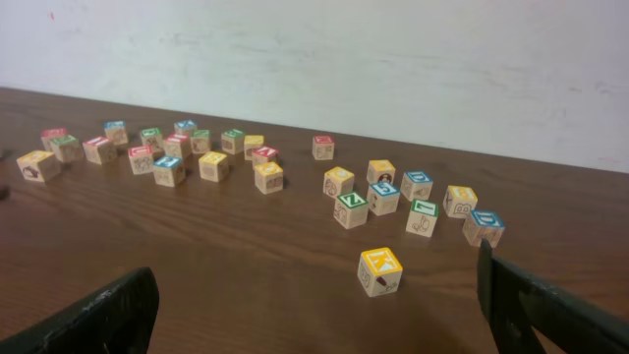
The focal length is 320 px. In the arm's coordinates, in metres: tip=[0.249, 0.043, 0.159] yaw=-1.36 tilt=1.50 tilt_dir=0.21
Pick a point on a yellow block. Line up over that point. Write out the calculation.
Yellow block: at (380, 260)
Going straight down, the gripper lands: below the picture
Offset right in the picture ≈ 0.071 m
Offset up in the picture ≈ 0.162 m
Picture right, in the arm's axes = (cos(yaw), sin(yaw)) = (cos(-1.36), sin(-1.36)) = (0.209, -0.978)
Picture up, in the arm's axes = (-sin(yaw), cos(yaw)) = (0.978, 0.209)
Move = offset right × picture right + offset up × picture up = 0.071 × (0.209, -0.978) + 0.162 × (0.978, 0.209) = (0.173, -0.036) m
New position = tip + move = (0.249, 0.043) + (0.173, -0.036) = (0.422, 0.007) m
Distance to move = √(0.173² + (-0.036)²) = 0.177 m
Lined up before the move (within 0.02 m)? 0.177 ≥ 0.02, so no
